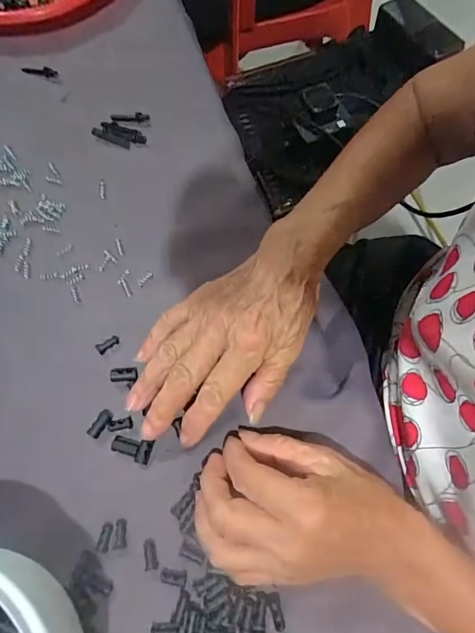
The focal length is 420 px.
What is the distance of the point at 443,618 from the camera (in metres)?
0.236

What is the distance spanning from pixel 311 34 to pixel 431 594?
2.627ft

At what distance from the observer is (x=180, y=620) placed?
0.811 feet

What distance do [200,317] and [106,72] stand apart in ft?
0.891

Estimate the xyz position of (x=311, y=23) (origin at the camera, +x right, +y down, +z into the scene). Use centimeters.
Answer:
(12.1, -46.9, 69.8)

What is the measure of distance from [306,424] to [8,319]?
24.2 cm

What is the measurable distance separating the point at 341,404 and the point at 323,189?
6.23 inches

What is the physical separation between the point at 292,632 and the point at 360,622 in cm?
4.3

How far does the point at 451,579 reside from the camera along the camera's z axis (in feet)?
0.761

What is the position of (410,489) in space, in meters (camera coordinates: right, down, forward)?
(0.140, 0.142, 0.329)

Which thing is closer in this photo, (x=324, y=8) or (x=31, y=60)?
(x=31, y=60)

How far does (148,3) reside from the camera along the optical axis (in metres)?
0.419

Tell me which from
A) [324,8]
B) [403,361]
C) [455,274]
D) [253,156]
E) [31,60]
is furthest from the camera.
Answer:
[324,8]

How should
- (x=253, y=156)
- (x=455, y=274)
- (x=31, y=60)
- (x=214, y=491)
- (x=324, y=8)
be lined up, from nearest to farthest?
(x=214, y=491), (x=455, y=274), (x=31, y=60), (x=253, y=156), (x=324, y=8)

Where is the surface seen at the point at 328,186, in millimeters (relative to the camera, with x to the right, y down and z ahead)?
(68, -95, 315)

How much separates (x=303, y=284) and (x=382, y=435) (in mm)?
124

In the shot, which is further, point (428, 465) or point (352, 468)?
point (428, 465)

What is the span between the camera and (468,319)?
0.259 metres

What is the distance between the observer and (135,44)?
0.415 metres

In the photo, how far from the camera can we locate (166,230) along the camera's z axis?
1.114ft

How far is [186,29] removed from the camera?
1.402ft

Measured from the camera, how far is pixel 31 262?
1.106 ft

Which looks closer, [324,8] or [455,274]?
[455,274]
